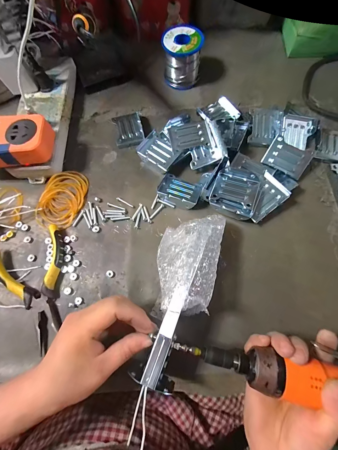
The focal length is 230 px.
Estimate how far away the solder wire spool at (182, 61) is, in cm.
38.3
